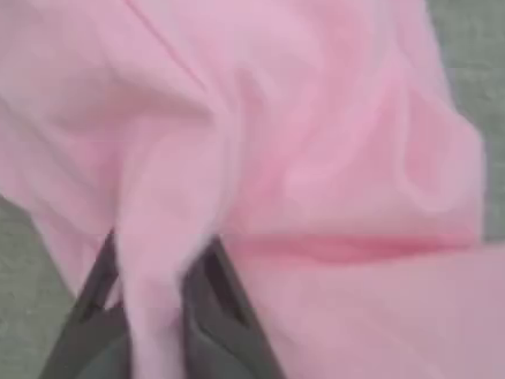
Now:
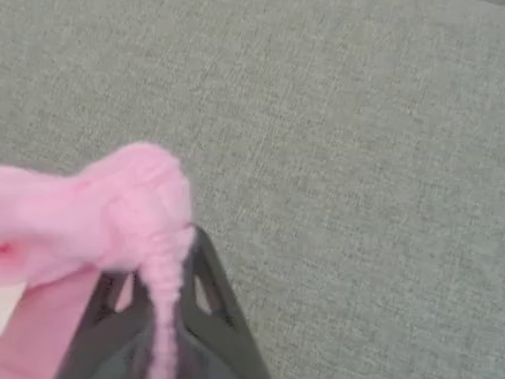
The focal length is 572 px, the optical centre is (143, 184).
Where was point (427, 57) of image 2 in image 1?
out of view
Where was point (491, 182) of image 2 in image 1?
out of view
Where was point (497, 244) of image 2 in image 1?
out of view
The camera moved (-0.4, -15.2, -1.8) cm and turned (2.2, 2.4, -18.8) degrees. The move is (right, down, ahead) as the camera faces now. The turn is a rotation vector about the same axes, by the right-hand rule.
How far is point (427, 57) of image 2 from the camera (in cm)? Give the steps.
Match in image 1: out of view, so can't triangulate
Estimated depth ≈ 24.7 cm
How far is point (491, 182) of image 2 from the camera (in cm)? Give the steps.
Match in image 1: out of view, so can't triangulate
Estimated depth ≈ 21.6 cm
